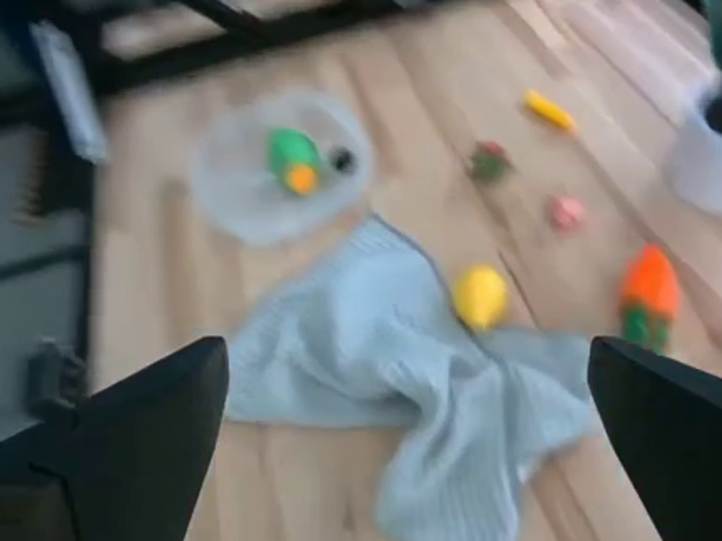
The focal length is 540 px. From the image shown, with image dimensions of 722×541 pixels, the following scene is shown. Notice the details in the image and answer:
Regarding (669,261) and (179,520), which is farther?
(669,261)

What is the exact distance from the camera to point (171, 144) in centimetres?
63.6

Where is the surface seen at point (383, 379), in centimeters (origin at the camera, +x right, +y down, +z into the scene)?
(1.5, 7.1, 35.4)

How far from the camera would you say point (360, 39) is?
2.301 ft

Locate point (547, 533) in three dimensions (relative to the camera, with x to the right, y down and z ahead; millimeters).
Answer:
(117, 166, 340)

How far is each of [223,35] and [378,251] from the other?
0.425 metres

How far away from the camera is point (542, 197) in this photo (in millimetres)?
503

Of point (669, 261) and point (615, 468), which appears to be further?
point (669, 261)

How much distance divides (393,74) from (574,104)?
210mm

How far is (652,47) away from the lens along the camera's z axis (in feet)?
1.985

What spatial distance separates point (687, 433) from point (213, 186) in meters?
0.537

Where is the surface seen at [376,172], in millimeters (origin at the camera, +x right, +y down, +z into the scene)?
(16, -100, 557)

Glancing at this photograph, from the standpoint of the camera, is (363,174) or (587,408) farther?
(363,174)

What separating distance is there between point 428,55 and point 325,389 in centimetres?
44.8

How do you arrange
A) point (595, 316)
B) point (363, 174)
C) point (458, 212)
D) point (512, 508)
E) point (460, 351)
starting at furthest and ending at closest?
point (363, 174) → point (458, 212) → point (595, 316) → point (460, 351) → point (512, 508)

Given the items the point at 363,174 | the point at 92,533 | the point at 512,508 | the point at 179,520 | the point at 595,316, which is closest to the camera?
the point at 92,533

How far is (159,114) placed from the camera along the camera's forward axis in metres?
0.674

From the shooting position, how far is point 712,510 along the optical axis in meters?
0.075

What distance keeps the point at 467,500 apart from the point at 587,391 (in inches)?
4.43

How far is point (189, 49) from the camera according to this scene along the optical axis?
72.0 centimetres

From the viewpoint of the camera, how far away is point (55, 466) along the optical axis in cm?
6.1

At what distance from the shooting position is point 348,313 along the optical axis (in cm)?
41.2

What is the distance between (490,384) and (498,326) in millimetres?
91
